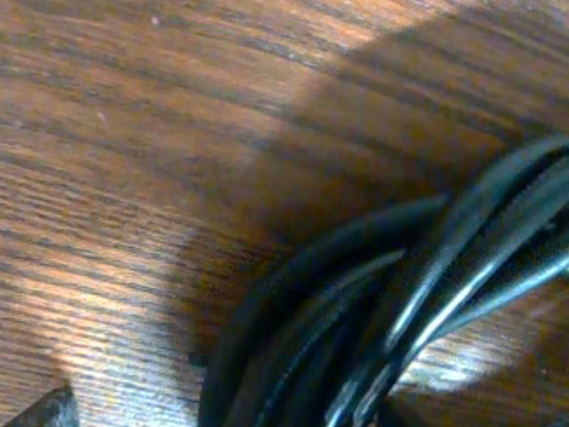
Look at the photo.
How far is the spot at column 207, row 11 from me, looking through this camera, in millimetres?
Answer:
84 mm.
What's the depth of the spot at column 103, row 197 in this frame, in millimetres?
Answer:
87 mm.
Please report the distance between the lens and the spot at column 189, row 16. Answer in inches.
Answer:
3.3 in.
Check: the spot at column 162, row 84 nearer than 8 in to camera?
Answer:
Yes.
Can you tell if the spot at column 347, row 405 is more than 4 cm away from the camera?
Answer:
Yes.
